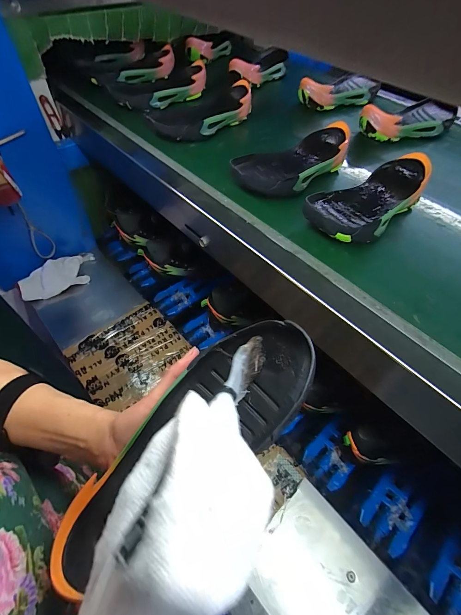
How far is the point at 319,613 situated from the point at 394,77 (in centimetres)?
135.6

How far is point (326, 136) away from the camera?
0.545 metres

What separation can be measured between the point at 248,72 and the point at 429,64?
23.29 inches

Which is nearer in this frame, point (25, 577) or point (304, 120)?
point (25, 577)

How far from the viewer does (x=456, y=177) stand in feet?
1.964

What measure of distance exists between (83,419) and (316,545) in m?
0.476

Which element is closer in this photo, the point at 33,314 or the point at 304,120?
the point at 304,120

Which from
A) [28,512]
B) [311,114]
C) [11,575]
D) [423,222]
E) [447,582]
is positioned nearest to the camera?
[11,575]

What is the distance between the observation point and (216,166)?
631 millimetres

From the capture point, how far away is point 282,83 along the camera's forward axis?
0.769 metres

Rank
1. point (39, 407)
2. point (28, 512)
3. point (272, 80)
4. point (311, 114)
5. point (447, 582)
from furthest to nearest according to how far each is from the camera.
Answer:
point (272, 80) → point (311, 114) → point (447, 582) → point (39, 407) → point (28, 512)

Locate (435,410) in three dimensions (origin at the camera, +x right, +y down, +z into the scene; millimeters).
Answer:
(408, 205, 594)

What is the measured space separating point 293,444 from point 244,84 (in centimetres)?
89.3

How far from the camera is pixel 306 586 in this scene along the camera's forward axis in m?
0.483

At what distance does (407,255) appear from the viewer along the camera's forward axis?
0.416 meters

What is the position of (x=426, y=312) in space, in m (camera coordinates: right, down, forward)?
(0.236, 0.006, 0.360)

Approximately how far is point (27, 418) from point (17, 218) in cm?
62.1

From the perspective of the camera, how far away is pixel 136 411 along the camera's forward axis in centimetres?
27.0

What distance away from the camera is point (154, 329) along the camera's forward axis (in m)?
0.761

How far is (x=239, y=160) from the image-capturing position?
479 mm

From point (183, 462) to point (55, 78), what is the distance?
0.894m

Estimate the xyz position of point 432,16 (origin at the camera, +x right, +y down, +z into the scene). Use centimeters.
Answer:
(51.6, -74.2, 76.2)

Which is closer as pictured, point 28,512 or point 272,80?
point 28,512
